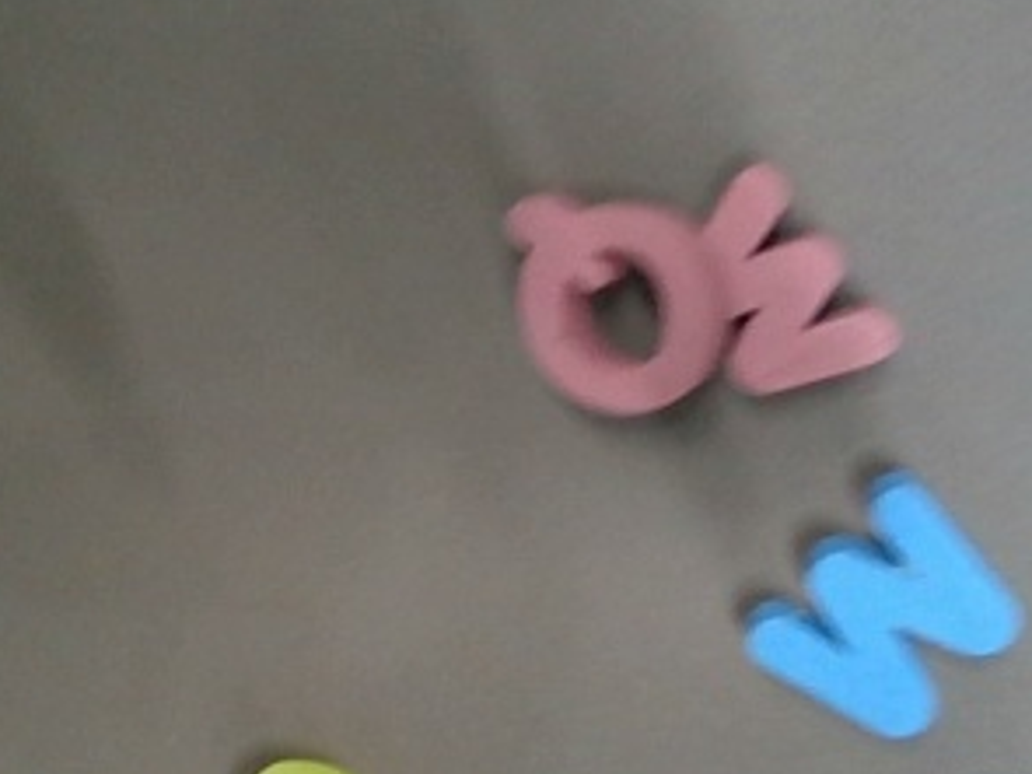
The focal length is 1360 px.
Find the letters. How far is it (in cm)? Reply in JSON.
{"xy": [876, 607], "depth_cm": 21.5}
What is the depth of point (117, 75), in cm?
21.8
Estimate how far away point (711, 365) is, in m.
0.205
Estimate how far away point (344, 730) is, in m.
0.234
